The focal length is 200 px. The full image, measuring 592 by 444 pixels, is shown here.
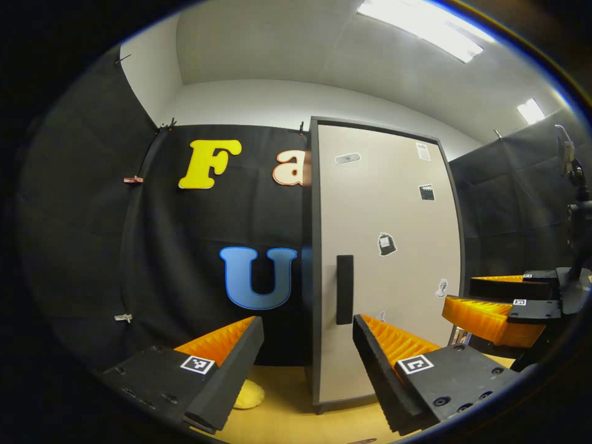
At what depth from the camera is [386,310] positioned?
0.33 m

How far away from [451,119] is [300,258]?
7.224 feet

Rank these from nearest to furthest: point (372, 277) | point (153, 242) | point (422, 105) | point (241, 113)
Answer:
point (372, 277) < point (153, 242) < point (241, 113) < point (422, 105)

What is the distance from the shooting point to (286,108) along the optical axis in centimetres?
113.6

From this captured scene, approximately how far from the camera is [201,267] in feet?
2.39

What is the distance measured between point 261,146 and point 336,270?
85.8cm

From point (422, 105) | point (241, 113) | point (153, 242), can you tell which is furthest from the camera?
point (422, 105)

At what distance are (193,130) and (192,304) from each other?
101.3 centimetres

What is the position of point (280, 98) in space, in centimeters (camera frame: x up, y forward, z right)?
(100.5, 116.2, -12.2)

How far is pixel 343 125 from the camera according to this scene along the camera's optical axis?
0.43 m

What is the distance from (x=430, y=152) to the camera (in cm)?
41.1

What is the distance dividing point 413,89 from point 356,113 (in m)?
0.73

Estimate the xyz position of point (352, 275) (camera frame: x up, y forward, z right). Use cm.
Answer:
(-10.6, 32.4, 9.8)

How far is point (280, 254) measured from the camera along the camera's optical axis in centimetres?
78.9

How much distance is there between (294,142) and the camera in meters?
1.02

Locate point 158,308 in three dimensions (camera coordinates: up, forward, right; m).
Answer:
(-0.426, 0.635, -0.613)

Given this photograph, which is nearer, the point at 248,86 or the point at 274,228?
the point at 274,228

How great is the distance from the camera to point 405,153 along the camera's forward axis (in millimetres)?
409

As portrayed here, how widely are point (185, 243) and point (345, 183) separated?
2.311ft

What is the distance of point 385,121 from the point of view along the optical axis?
131.6cm

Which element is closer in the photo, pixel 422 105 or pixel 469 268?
pixel 469 268

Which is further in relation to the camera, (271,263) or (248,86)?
(248,86)

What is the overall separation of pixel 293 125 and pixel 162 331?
1450mm
